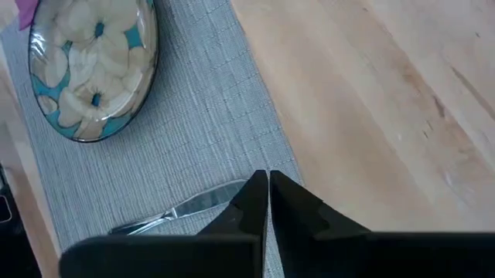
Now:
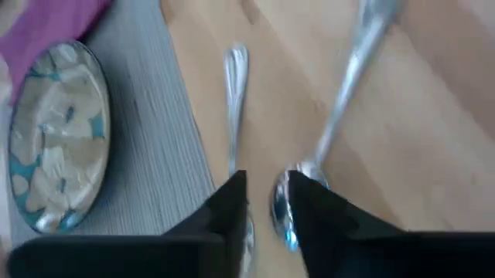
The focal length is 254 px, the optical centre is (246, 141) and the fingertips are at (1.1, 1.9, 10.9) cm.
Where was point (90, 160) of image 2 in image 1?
[128, 69]
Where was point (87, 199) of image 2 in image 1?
[129, 104]
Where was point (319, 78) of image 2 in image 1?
out of view
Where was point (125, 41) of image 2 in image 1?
out of view
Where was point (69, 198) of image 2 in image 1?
[107, 109]
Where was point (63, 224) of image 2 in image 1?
[106, 130]
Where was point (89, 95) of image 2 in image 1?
[123, 6]
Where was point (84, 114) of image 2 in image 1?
[117, 26]
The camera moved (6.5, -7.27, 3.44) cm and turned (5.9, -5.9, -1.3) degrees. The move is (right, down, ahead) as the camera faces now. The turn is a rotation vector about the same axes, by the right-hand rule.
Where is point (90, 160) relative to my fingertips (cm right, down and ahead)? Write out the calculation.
Match in image 1: (128, 69)
Lens distortion: small
With the camera's turn undone = (128, 69) rotated by (-5.9, 5.9, 1.3) degrees = (162, 97)
Disparity in x = 162 - 90 = 72 px
Pixels from centre = 162 - 246 = -84 px
Depth = (focal length · move right - pixels from centre · move ahead) / disparity = (254 · 6.5 - (-84) · 3.44) / 72 = (1651 - (-288.96)) / 72 = 1939.96 / 72 = 26.9 cm
Right of the camera ≈ -16.7 cm
Down from the camera ≈ 2.0 cm
Offset = (right, down, depth) - fingertips = (-16.7, 2.0, 26.9) - (1.1, 1.9, 10.9) = (-17.8, 0.1, 16.0) cm
Would the fingertips close on that exact spot? no
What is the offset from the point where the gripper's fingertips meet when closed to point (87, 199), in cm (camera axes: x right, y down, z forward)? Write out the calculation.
Match in image 1: (129, 104)
Lens distortion: small
With the camera's turn undone = (129, 104) rotated by (-5.9, 5.9, 1.3) degrees = (161, 129)
Disparity in x = 161 - 87 = 74 px
Pixels from centre = 161 - 246 = -85 px
Depth = (focal length · move right - pixels from centre · move ahead) / disparity = (254 · 6.5 - (-85) · 3.44) / 74 = (1651 - (-292.4)) / 74 = 1943.4 / 74 = 26.3 cm
Right of the camera ≈ -16.8 cm
Down from the camera ≈ 6.1 cm
Offset = (right, down, depth) - fingertips = (-16.8, 6.1, 26.3) - (1.1, 1.9, 10.9) = (-17.9, 4.2, 15.4) cm
Would the fingertips close on that exact spot? no
